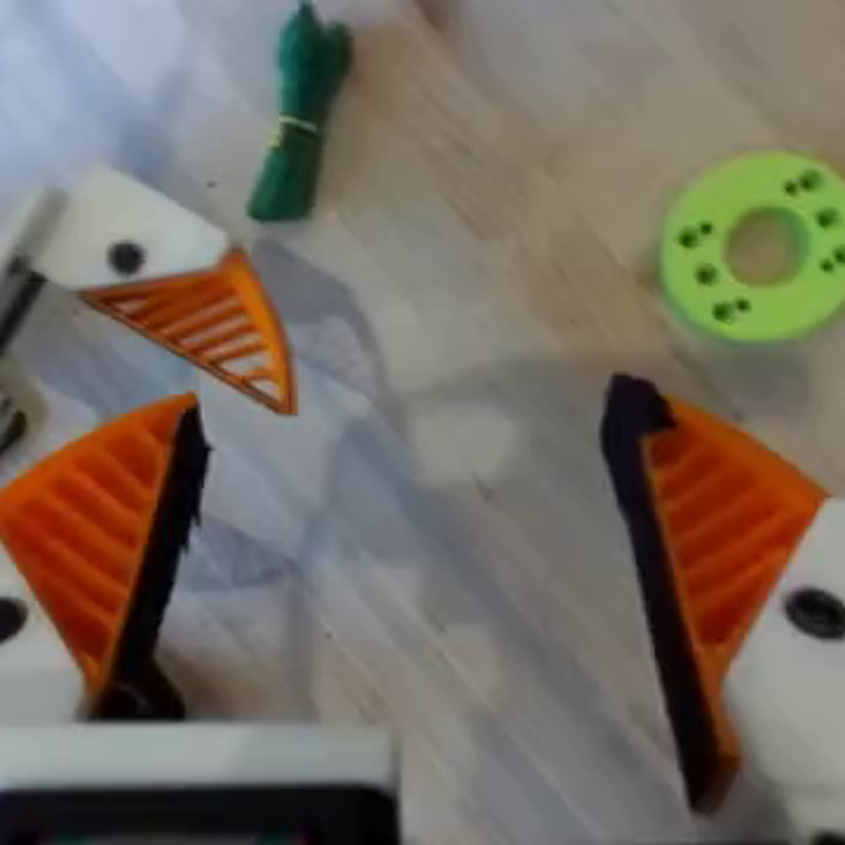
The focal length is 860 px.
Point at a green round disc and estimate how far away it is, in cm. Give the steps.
Pixel: (787, 184)
Endpoints: (764, 153), (764, 341)
Apparent span = 341 - 153 = 188 px
Physical span ~ 8.5 cm
Depth = focal length * physical span / apparent span = 860 * 8.5 / 188 = 38.9 cm
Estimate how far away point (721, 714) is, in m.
0.11
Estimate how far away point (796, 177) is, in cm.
38.9
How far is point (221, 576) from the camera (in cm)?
45.4
